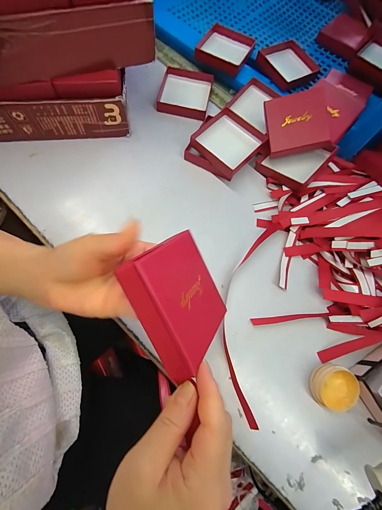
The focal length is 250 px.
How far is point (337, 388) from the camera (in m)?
0.302
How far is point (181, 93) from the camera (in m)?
0.458
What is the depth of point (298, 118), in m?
0.383
